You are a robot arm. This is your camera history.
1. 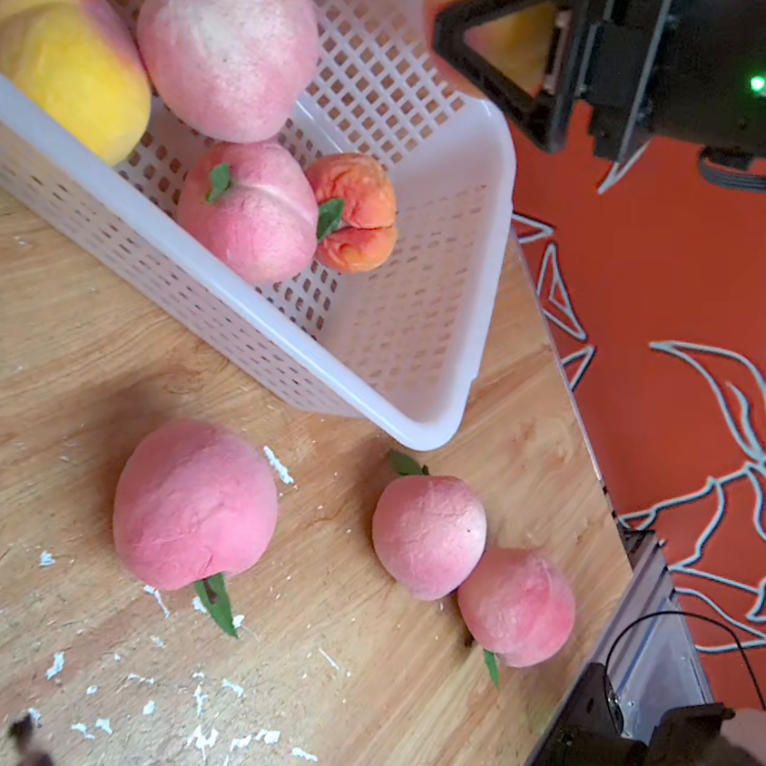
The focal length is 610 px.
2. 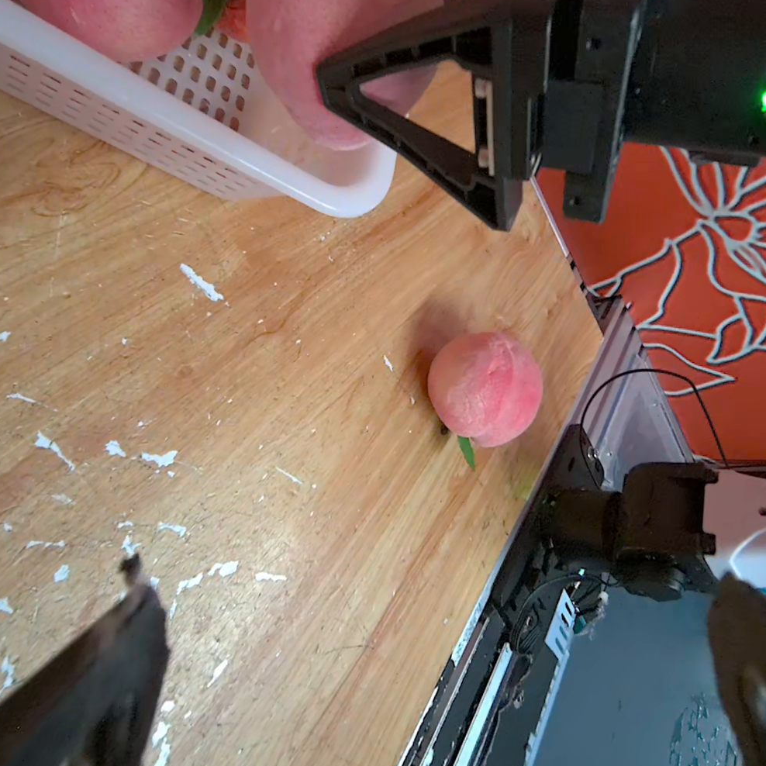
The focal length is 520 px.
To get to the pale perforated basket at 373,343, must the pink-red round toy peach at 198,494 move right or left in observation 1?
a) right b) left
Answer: a) right
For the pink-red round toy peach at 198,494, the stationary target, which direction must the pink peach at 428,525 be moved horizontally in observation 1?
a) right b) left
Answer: b) left
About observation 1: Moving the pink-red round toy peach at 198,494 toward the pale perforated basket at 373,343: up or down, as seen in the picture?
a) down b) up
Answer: b) up
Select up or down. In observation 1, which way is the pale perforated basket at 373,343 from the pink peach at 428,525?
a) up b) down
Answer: a) up
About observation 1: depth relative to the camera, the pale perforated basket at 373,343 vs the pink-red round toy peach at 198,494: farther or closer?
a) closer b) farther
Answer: b) farther
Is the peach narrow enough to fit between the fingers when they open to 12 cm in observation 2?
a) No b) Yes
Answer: b) Yes
